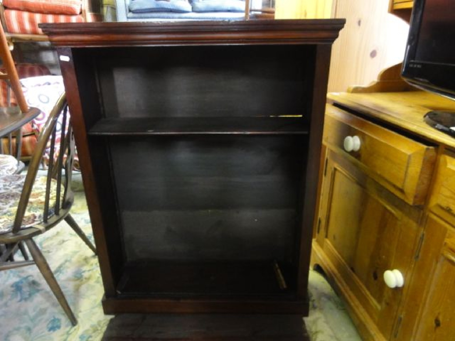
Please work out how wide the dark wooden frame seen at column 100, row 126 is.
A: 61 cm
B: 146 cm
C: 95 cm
C
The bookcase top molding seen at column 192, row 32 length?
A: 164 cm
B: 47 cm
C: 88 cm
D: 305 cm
C
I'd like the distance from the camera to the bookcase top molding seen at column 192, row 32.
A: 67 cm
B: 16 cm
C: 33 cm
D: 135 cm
D
